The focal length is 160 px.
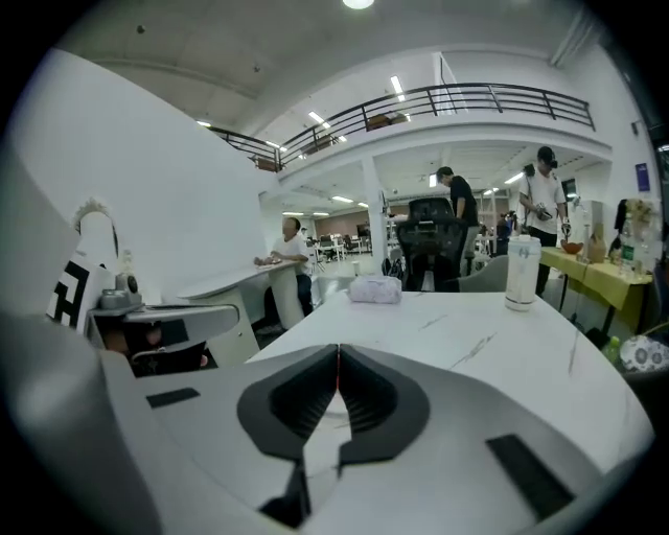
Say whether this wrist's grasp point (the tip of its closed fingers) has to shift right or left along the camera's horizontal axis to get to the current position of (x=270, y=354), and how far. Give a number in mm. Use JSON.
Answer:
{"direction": "left", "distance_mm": 137}

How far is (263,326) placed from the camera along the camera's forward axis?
1.601 metres

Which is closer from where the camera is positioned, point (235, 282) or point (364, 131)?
point (235, 282)

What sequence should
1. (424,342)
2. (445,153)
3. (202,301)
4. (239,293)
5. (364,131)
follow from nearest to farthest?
(424,342) → (202,301) → (239,293) → (445,153) → (364,131)

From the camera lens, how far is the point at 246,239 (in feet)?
5.403

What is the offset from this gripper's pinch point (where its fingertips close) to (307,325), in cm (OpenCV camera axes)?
(-7.5, 10.0, 30.3)

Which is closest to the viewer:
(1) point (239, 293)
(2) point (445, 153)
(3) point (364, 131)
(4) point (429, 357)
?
(4) point (429, 357)

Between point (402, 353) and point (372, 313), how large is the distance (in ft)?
0.561

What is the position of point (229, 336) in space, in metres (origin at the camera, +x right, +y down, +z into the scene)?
(-0.796, 0.499, 0.972)

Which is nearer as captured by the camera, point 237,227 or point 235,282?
point 235,282

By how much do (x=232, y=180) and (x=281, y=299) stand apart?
1.457 metres

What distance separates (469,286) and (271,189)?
14.361 ft

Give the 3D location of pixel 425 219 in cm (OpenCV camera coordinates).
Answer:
(59.9, -33.5, 97.4)

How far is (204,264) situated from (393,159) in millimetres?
3552

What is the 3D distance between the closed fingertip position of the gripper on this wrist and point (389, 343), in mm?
239

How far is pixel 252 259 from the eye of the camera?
172.0cm

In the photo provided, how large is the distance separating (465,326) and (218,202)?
201.3 cm

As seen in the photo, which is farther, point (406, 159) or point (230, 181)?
point (406, 159)

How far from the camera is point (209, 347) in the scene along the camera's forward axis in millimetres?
954

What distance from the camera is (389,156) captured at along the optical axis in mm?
2576

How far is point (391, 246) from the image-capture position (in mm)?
3261

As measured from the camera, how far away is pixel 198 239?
1.164 meters

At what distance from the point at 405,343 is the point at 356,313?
0.574 feet

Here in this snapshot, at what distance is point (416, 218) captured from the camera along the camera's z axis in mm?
1035

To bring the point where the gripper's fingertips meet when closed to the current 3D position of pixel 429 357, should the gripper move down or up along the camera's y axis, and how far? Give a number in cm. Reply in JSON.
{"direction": "down", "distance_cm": 10.3}

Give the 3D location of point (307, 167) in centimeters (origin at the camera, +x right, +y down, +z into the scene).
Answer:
(-70.2, -234.1, 325.6)

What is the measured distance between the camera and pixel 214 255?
1.313 meters
